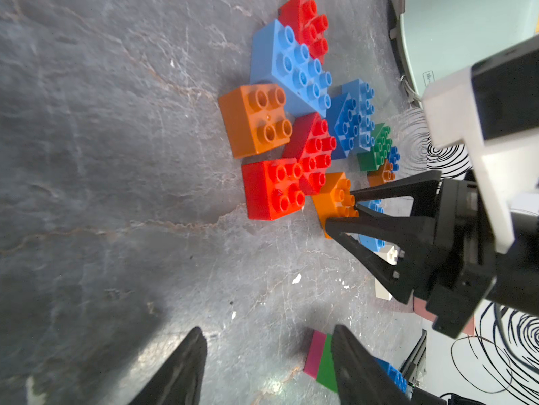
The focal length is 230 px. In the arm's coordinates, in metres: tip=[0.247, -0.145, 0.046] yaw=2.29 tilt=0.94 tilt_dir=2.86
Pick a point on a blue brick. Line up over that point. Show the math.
Blue brick: pixel (284, 65)
Where the gripper would land: (212, 305)
Gap right in the image ~ 0.039 m
Gap up in the image ~ 0.128 m
Image right, in the arm's axes = (cos(yaw), sin(yaw)) = (cos(2.29), sin(2.29)) = (-0.659, 0.752)
Image up, in the arm's axes = (-sin(yaw), cos(yaw)) = (-0.752, -0.659)
Move = gap right * image right + gap up * image up = 0.039 * (-0.659, 0.752) + 0.128 * (-0.752, -0.659) = (-0.122, -0.055) m
New position = tip + move = (0.247, -0.145) + (-0.122, -0.055) = (0.125, -0.200) m
Length of the move = sqrt((-0.122)**2 + (-0.055)**2) = 0.134 m
Lined up already (within 0.02 m)? 0.134 >= 0.02, so no
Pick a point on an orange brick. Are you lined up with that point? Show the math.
Orange brick: pixel (257, 125)
Where the gripper would land: (212, 305)
Gap right in the image ~ 0.015 m
Gap up in the image ~ 0.089 m
Image right, in the arm's axes = (cos(yaw), sin(yaw)) = (cos(2.29), sin(2.29)) = (-0.659, 0.752)
Image up, in the arm's axes = (-sin(yaw), cos(yaw)) = (-0.752, -0.659)
Move = gap right * image right + gap up * image up = 0.015 * (-0.659, 0.752) + 0.089 * (-0.752, -0.659) = (-0.077, -0.047) m
New position = tip + move = (0.247, -0.145) + (-0.077, -0.047) = (0.170, -0.192) m
Length of the move = sqrt((-0.077)**2 + (-0.047)**2) = 0.090 m
Lined up (within 0.02 m)? 0.090 >= 0.02, so no
